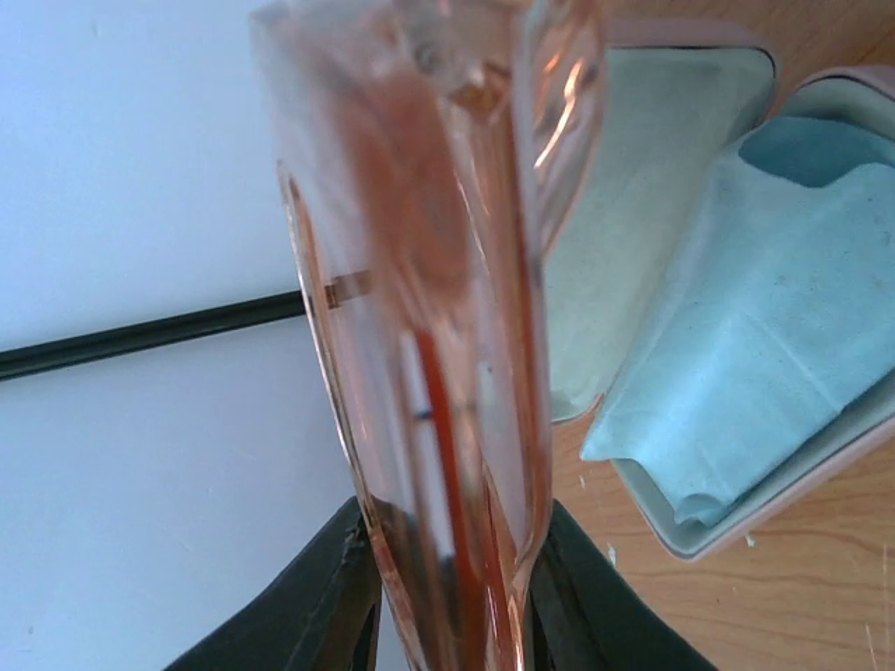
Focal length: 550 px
- If the gripper were to line up with the case seen at (691, 83), would it shift left or right?
- right
- How big is the sideways gap from the hand to the light blue cloth seen at (769, 332), and which way, in mm? No need to be exact.
- right 92 millimetres
- Give the along-axis distance from the fingertip plane to the case seen at (691, 83). Give it in mm. No need to be exact.
- 68 millimetres
